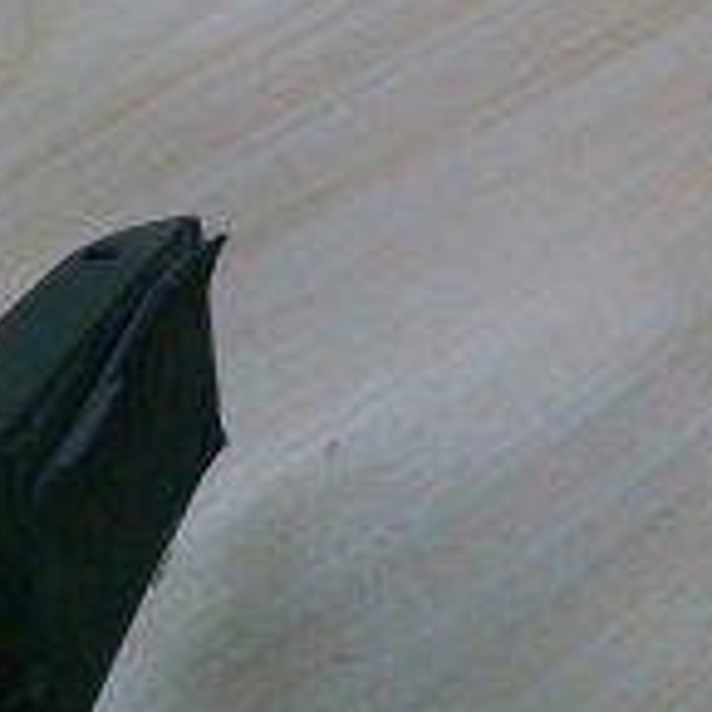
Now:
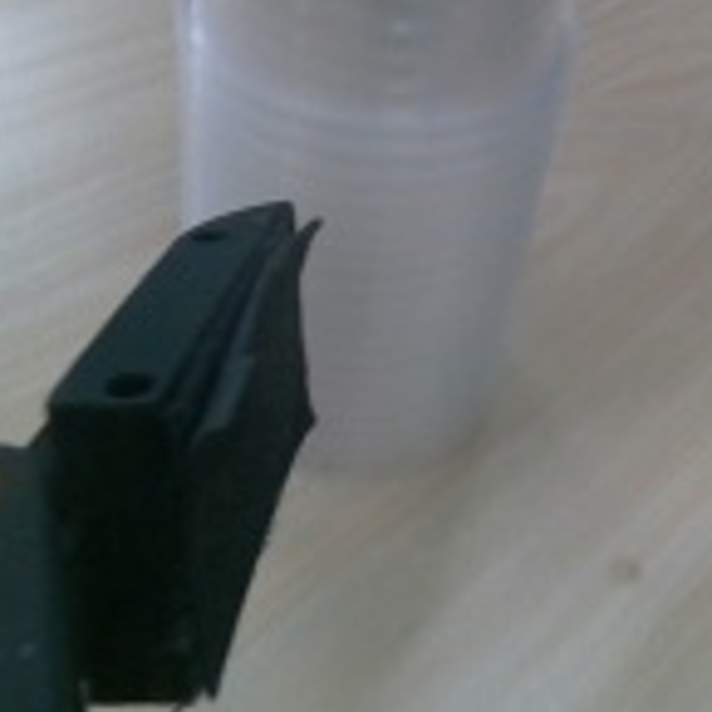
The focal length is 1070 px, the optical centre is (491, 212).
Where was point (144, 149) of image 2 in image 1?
out of view
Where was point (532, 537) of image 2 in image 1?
out of view
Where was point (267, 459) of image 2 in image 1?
on the gripper
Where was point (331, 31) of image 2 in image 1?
out of view
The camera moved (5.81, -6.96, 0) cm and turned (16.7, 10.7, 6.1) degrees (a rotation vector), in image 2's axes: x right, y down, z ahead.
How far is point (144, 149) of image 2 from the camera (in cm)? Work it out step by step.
Match in image 1: out of view, so can't triangulate
Estimated depth ≈ 29.3 cm
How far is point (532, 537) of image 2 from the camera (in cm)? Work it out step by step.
Match in image 1: out of view, so can't triangulate
Estimated depth ≈ 22.0 cm
